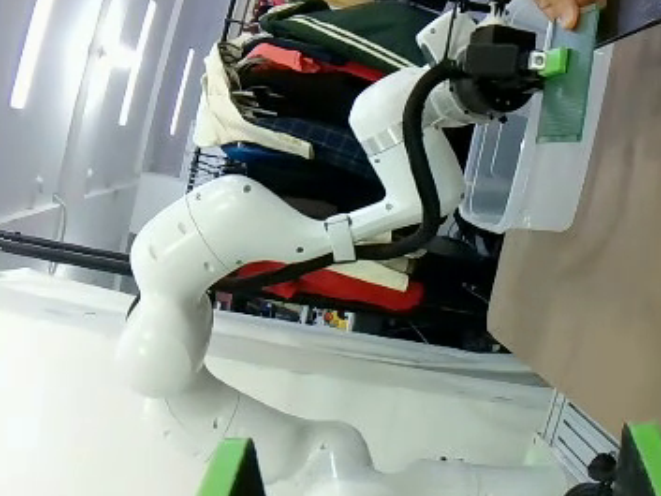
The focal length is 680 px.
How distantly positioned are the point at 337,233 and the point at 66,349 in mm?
1423

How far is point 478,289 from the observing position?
2340mm

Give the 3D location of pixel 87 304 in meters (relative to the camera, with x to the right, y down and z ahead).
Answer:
(-0.796, 0.178, 2.105)

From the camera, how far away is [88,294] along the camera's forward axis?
2226 mm

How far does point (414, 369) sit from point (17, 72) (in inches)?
95.01

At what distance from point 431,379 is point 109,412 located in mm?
999

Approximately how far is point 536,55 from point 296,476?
624 millimetres

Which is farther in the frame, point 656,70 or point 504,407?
point 504,407

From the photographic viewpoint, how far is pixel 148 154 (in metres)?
6.812

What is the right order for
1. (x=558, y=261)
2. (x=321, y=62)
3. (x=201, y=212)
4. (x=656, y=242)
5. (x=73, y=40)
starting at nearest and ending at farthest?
1. (x=656, y=242)
2. (x=201, y=212)
3. (x=558, y=261)
4. (x=321, y=62)
5. (x=73, y=40)

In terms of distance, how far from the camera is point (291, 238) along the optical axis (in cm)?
77.7

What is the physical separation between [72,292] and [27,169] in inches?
66.40

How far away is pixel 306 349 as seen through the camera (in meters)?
2.086

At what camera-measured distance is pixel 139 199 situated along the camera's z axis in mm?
6634

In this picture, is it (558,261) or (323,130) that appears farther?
(323,130)

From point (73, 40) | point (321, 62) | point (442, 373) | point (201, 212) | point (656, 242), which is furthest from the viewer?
point (73, 40)

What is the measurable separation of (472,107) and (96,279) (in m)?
4.685

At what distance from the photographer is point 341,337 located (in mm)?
2327

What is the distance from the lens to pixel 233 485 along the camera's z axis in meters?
0.120

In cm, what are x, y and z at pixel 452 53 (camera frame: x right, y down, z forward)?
(12.8, -21.2, 70.4)

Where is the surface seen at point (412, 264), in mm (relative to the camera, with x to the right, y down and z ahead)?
(265, 54, 2172)

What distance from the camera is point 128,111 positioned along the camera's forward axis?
5.609 metres

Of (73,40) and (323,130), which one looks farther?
(73,40)
